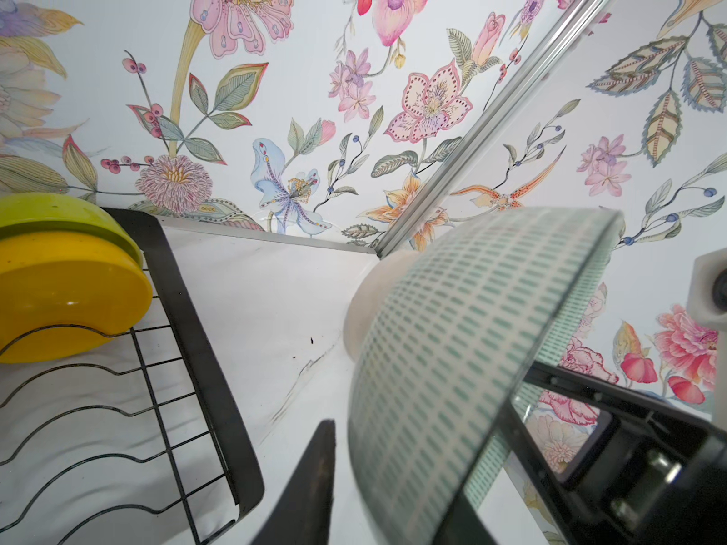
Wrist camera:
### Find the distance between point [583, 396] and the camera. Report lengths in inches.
Estimated at 4.7 in.

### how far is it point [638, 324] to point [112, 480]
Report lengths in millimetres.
About 646 mm.

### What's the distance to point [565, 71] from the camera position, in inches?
Around 20.9 in.

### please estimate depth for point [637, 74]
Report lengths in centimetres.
46.3 cm or so.

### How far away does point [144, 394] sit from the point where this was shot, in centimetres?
The camera is 26.7 cm from point [144, 394].

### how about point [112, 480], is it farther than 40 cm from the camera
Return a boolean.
false

